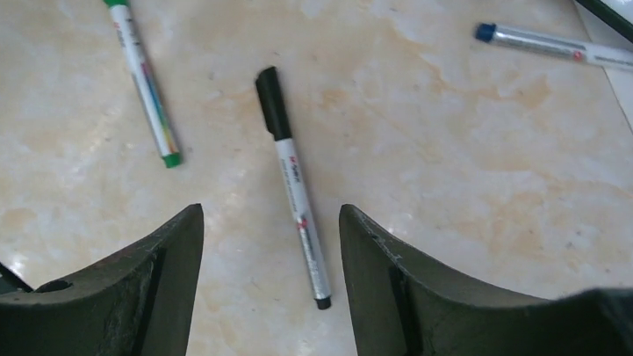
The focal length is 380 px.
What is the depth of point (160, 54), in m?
0.23
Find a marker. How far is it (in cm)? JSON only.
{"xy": [267, 82], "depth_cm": 21.4}
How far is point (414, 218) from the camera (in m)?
0.22
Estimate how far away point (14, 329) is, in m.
0.04
